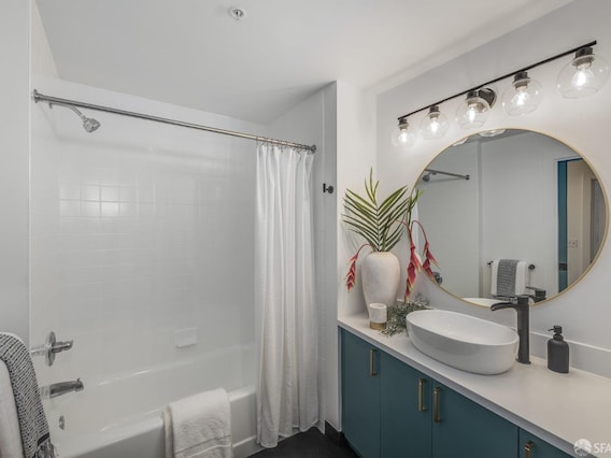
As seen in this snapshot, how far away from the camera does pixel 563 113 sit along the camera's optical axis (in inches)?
46.7

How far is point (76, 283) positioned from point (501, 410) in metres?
2.48

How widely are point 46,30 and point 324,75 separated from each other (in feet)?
4.83

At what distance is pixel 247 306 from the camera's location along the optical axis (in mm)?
2553

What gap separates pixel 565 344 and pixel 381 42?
163cm

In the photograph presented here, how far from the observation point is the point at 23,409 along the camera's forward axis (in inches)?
31.0

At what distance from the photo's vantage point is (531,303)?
1268 millimetres

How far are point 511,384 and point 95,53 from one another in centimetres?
258

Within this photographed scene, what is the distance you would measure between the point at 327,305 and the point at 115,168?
186 centimetres

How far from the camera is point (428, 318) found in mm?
1507

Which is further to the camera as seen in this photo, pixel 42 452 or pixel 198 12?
pixel 198 12

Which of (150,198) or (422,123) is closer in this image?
(422,123)

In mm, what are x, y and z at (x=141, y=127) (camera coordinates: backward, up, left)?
(-2090, 794, 1284)

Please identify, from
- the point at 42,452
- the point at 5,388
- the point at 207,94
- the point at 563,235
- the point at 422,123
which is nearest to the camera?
the point at 5,388

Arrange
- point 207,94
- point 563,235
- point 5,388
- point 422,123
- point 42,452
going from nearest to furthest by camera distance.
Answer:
point 5,388
point 42,452
point 563,235
point 422,123
point 207,94

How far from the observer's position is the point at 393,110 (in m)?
1.88

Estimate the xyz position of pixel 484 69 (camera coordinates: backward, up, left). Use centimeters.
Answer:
(-143, 84, -94)

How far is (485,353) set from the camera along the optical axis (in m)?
1.05

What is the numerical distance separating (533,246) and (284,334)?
1463 millimetres

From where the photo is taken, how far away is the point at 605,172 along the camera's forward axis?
1.09 meters

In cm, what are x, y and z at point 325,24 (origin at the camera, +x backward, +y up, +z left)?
(-131, 99, -9)

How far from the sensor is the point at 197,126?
1541mm

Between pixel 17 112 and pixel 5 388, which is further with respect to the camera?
pixel 17 112
